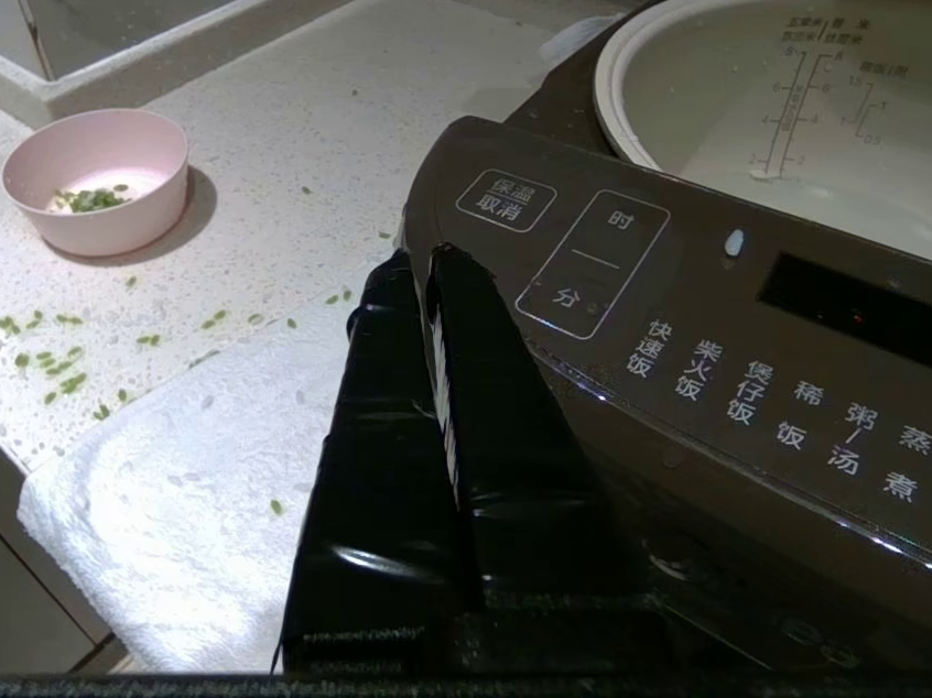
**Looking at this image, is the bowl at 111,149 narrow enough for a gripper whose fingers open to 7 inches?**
yes

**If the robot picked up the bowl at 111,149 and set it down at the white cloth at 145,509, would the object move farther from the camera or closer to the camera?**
closer

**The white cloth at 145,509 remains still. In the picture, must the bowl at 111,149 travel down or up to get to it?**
down

